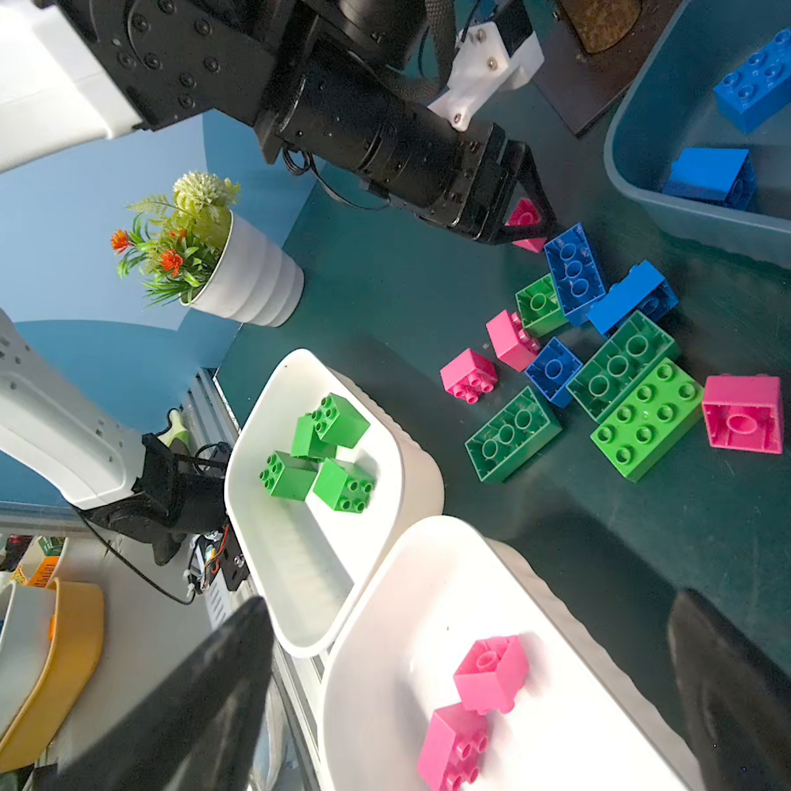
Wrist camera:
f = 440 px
Based on this camera view, which vertical direction (up or down) moves the gripper toward the blue brick at x=755, y=91?

up

Answer right or left: which side of the gripper is the small pink lego at x=741, y=399 on in the image?

right

Would a person carrying the green lego at x=521, y=426 over to the small pink lego at x=741, y=399 have to move it toward the right or the left side of the photo?

right

keeping the gripper still, which horizontal direction in the frame should the blue brick at x=755, y=91 go to line up with it?

left

To get to the blue brick at x=755, y=91, does the small pink lego at x=741, y=399 need to travel up or down in the frame?

up

is the green lego at x=521, y=426 down or up from the blue brick at x=755, y=91 in the photo? one word answer

down

